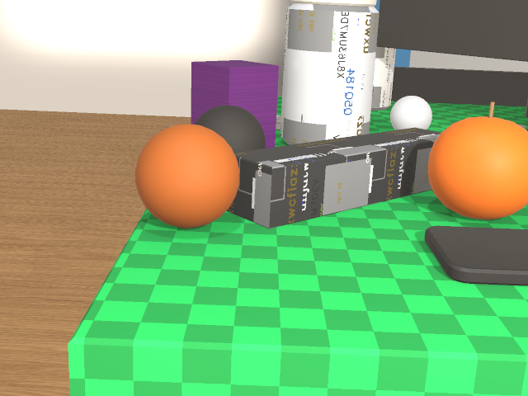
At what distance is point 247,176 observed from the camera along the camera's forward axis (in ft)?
1.37

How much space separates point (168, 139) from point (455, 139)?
7.02 inches

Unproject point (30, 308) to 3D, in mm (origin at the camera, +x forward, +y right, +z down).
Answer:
(1874, -642, 305)

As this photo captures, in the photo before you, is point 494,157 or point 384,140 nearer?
point 494,157

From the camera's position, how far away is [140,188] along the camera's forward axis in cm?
38.5

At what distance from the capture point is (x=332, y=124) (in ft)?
2.02

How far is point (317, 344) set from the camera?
0.27 m

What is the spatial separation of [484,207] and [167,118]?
455.7 centimetres

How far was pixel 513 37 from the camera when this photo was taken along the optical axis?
2.244 feet

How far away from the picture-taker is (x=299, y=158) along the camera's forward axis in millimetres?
423

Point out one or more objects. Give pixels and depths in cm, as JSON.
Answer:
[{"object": "box", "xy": [331, 176], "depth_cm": 43.3}, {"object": "jar", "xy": [328, 69], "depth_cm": 60.1}]

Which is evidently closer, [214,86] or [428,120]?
[214,86]

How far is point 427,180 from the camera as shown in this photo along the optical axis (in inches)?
19.85

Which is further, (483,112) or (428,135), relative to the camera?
(483,112)

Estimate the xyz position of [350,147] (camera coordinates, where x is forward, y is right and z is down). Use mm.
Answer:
(463, 59, -35)

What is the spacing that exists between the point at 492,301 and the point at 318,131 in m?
0.32

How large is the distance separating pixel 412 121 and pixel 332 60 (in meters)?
0.14

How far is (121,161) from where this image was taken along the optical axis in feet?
11.70
